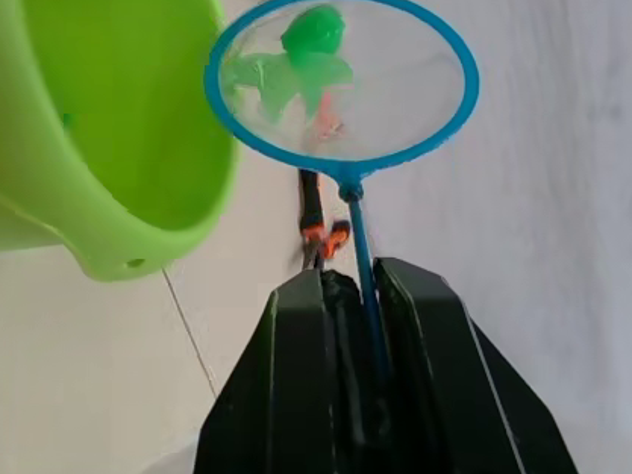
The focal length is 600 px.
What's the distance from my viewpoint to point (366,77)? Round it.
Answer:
7 inches.
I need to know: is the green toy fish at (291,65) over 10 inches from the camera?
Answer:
No.
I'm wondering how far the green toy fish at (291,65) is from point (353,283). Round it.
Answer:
4 inches.
